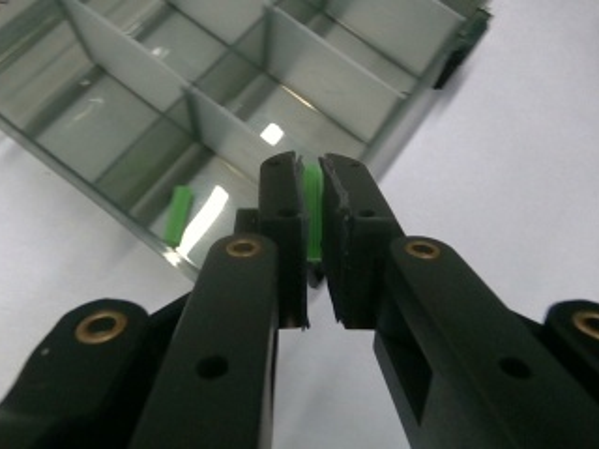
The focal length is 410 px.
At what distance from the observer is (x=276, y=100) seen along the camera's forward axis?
19.0 cm

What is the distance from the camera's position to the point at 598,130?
0.21 meters

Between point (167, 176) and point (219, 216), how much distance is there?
28 millimetres

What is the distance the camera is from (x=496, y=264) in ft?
0.61

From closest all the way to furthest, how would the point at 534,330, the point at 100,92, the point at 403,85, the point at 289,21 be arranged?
1. the point at 534,330
2. the point at 289,21
3. the point at 100,92
4. the point at 403,85

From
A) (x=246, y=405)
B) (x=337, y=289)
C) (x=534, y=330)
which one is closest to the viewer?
(x=246, y=405)

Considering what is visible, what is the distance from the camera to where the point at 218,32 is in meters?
0.19

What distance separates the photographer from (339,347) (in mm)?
164

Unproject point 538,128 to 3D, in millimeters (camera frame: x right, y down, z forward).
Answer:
(121, -49, 209)

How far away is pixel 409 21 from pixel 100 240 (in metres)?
0.16

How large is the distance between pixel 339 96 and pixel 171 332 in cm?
13.2

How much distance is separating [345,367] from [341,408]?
15 mm

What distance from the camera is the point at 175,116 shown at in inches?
5.73

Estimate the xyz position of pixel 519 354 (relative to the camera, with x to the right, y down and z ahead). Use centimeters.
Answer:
(3.0, 1.8, 5.6)

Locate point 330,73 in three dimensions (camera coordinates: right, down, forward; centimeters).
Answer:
(1.2, -6.1, 16.5)

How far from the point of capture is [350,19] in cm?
20.1

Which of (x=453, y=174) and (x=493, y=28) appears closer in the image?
(x=453, y=174)

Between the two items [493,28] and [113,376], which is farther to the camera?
[493,28]

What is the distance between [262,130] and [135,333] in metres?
0.14

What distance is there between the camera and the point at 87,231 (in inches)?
6.40

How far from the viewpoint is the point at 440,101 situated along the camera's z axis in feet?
0.67

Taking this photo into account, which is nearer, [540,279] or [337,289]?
[337,289]

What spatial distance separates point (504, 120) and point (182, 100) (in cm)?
15.9
